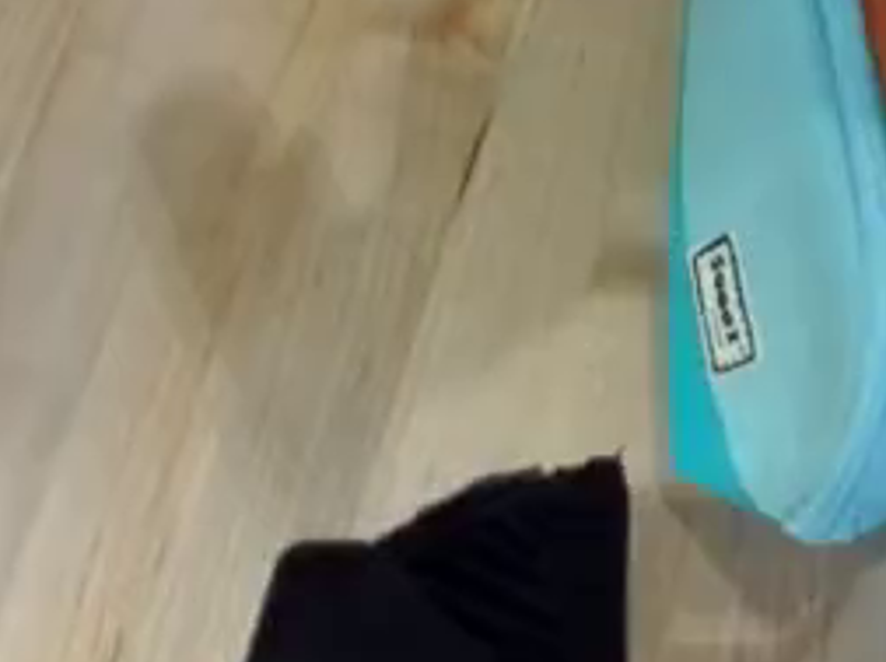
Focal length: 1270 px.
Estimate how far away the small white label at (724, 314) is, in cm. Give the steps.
Actual span ~ 3.2 cm
Endpoints: (710, 246), (736, 369)
Apparent span = sqrt((736 - 710)**2 + (369 - 246)**2) = 126 px
Depth = focal length * actual span / apparent span = 1270 * 3.2 / 126 = 32.3 cm
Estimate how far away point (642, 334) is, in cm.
36.6
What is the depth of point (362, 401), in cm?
36.9
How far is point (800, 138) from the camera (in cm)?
28.5
